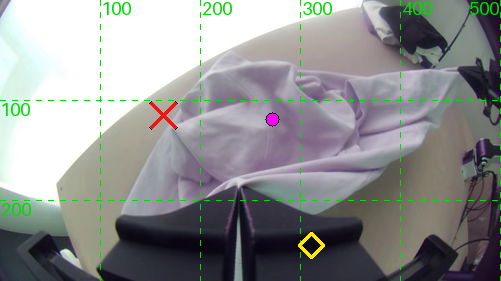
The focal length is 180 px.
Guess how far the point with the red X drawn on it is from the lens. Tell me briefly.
29.0 cm from the camera.
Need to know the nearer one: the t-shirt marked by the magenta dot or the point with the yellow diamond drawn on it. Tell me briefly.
Closer: the point with the yellow diamond drawn on it
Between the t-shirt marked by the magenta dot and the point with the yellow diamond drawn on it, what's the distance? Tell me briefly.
Around 17.5 cm.
